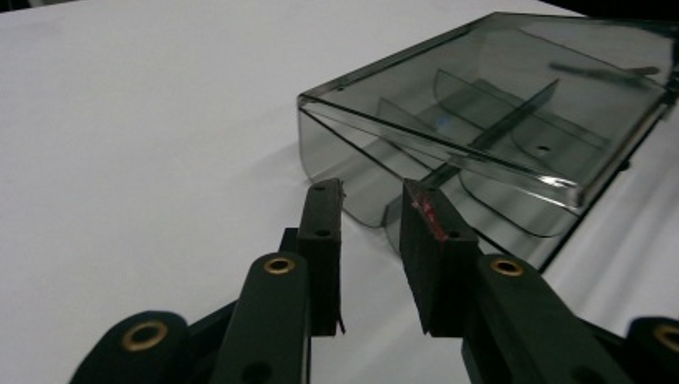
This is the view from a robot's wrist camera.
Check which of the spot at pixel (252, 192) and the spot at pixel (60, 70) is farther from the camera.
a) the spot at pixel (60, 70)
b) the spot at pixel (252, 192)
a) the spot at pixel (60, 70)

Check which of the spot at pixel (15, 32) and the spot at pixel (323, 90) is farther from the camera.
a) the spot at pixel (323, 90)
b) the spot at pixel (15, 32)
b) the spot at pixel (15, 32)

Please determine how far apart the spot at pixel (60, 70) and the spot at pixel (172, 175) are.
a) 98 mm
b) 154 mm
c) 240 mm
b) 154 mm

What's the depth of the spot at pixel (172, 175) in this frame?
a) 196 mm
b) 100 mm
a) 196 mm

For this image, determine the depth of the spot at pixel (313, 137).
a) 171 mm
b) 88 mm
a) 171 mm

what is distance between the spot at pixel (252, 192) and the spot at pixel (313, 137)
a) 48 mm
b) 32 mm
a) 48 mm

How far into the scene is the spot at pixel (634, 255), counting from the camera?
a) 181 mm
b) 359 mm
a) 181 mm

